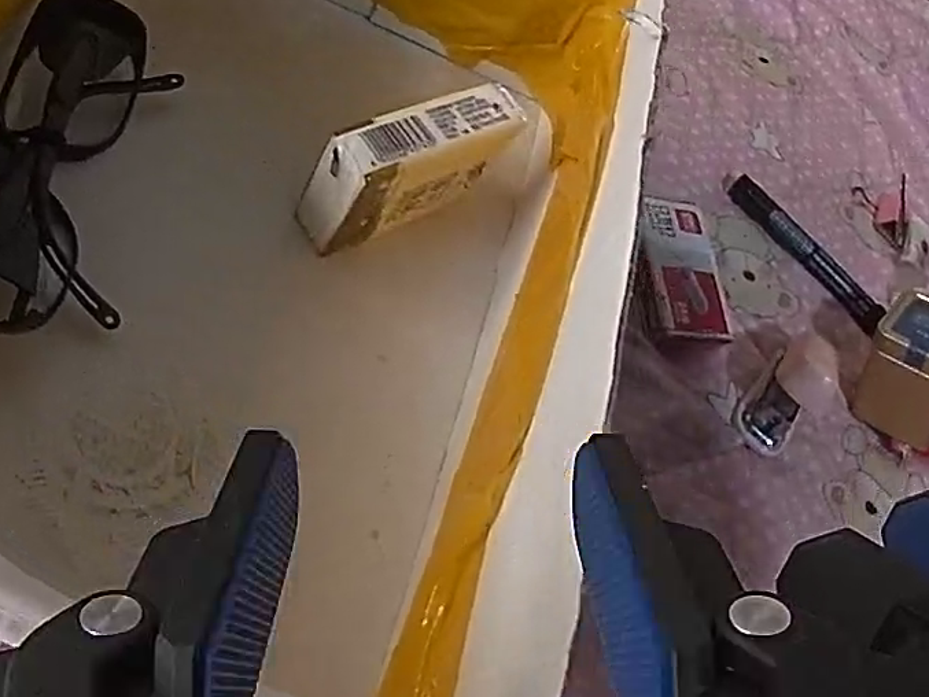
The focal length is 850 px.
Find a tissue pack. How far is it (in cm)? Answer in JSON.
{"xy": [410, 184], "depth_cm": 29.1}
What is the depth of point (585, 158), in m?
0.283
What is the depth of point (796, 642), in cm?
7.2
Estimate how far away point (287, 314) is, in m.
0.291
